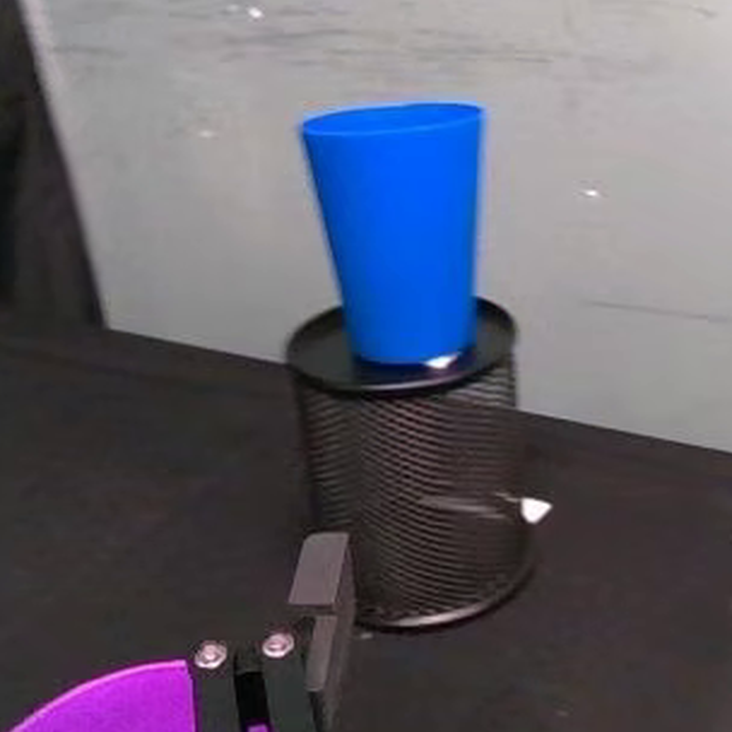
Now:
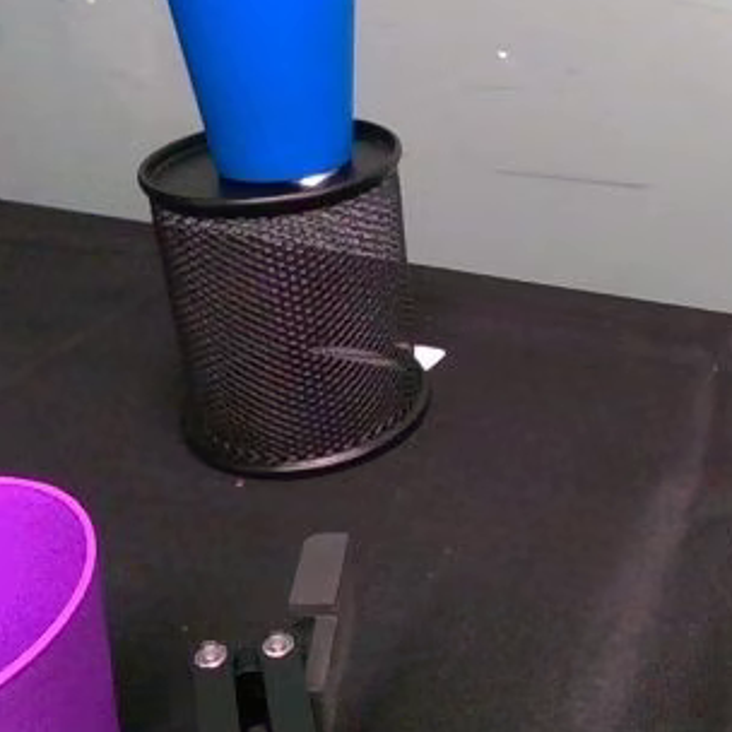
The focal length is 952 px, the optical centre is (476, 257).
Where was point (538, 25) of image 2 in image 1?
[626, 167]
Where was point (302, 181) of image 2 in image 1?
[430, 364]
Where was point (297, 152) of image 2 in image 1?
[425, 337]
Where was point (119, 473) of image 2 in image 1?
[255, 620]
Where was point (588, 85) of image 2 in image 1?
[675, 224]
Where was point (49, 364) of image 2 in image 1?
[185, 506]
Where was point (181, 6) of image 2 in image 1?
[331, 213]
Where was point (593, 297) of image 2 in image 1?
[687, 450]
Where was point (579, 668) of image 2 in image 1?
out of view
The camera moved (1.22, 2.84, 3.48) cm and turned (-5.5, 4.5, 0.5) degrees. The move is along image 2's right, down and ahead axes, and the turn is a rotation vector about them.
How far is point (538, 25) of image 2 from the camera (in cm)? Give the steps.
Same point in image 1: (626, 167)
Lens distortion: small
Corrected for the turn = (626, 167) rotated by (5.5, -4.5, -0.5) degrees = (550, 74)
Shift in y = 74 - 25 = 49 px
Pixels from centre = 74 - 257 = -183 px
Depth = (focal length · move down - pixels from centre · move ahead) / shift = (952 · 2.84 - (-183) · 3.48) / 49 = (2703.68 - (-636.84)) / 49 = 3340.52 / 49 = 68.2 cm
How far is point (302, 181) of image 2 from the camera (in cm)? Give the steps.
Same point in image 1: (430, 364)
Lens distortion: small
Corrected for the turn = (430, 364) rotated by (5.5, -4.5, -0.5) degrees = (356, 273)
Shift in y = 273 - 181 = 92 px
Pixels from centre = 273 - 257 = 16 px
Depth = (focal length · move down - pixels from centre · move ahead) / shift = (952 · 2.84 - 16 · 3.48) / 92 = (2703.68 - 55.68) / 92 = 2648 / 92 = 28.8 cm
